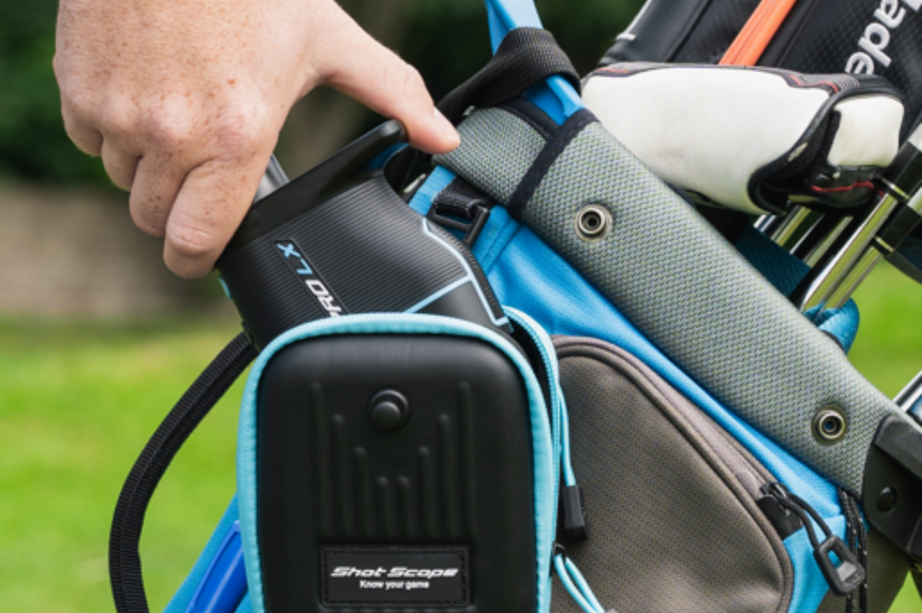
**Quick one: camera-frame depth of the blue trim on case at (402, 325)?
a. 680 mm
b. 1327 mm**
a. 680 mm

